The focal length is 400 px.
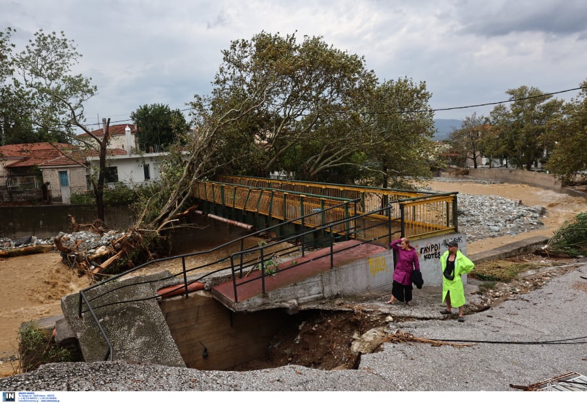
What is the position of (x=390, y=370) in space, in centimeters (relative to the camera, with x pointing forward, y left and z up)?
(490, -117, -205)

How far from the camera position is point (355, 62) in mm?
21500

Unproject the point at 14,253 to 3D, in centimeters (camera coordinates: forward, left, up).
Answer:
(1969, 1358, -253)

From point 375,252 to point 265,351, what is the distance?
2.91 m

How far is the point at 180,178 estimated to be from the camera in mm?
19078

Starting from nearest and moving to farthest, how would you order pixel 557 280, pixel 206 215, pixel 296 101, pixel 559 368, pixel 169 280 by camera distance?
pixel 559 368 < pixel 169 280 < pixel 557 280 < pixel 206 215 < pixel 296 101

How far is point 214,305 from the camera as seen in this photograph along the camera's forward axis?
761cm

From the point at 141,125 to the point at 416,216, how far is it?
3940cm

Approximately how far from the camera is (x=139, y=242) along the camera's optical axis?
16.8m

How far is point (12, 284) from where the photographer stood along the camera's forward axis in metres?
15.6

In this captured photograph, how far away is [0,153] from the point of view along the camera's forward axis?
2297 cm

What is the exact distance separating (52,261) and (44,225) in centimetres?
900

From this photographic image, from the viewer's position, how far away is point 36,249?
20.0 meters

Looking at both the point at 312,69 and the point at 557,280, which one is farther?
the point at 312,69

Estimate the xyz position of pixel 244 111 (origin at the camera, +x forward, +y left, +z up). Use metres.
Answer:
(21.16, 2.54, 4.69)

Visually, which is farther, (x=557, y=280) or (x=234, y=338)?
(x=557, y=280)

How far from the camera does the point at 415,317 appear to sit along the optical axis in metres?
6.69

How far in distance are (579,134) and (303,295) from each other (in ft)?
90.0

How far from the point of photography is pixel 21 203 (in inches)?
1077

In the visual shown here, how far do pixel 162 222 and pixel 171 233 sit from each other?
1.11 meters

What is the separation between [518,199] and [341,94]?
23.3 metres

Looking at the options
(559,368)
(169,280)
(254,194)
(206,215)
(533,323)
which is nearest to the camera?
(559,368)
